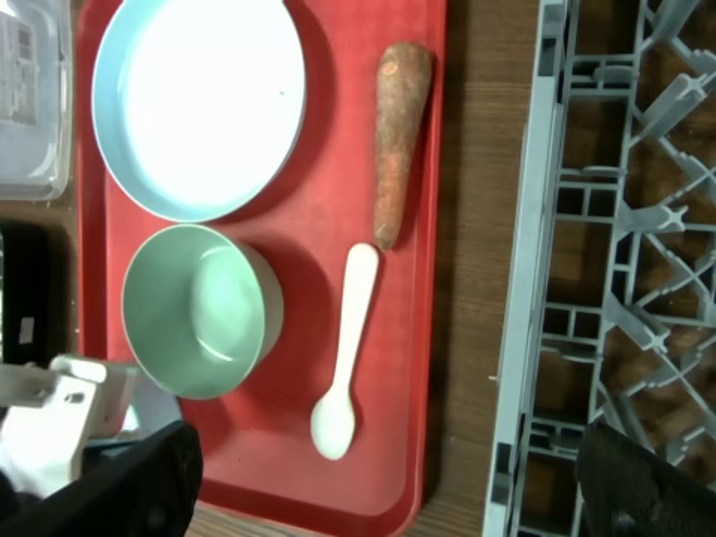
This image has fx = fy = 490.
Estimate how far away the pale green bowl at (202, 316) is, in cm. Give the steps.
Actual size ~ 11.5 cm
Opposite edges: (139, 250), (254, 365)
Apparent size = sqrt((254 - 139)**2 + (365 - 250)**2) = 163 px
Distance from the camera = focal length * actual size / apparent size = 490 * 11.5 / 163 = 34.6 cm
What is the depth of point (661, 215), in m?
0.219
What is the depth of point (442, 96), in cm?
30.5
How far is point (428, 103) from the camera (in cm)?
30.8
